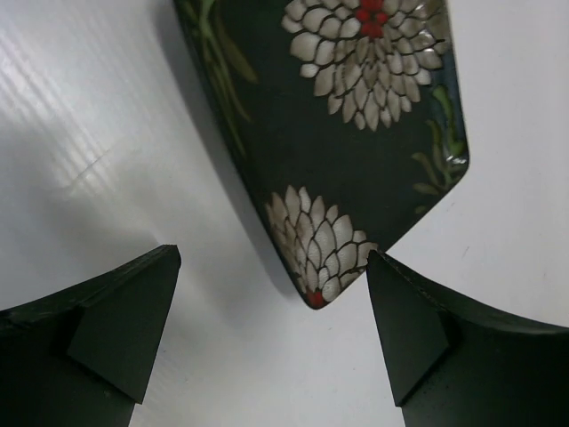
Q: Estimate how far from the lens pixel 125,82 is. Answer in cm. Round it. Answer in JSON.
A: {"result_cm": 15}
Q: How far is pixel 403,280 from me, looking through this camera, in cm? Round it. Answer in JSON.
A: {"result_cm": 10}
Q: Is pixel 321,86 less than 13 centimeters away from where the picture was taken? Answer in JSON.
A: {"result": false}
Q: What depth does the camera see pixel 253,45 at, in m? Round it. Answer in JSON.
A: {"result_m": 0.17}
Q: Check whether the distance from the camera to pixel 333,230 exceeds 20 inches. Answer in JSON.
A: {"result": false}
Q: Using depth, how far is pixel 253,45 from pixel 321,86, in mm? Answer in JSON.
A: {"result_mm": 50}
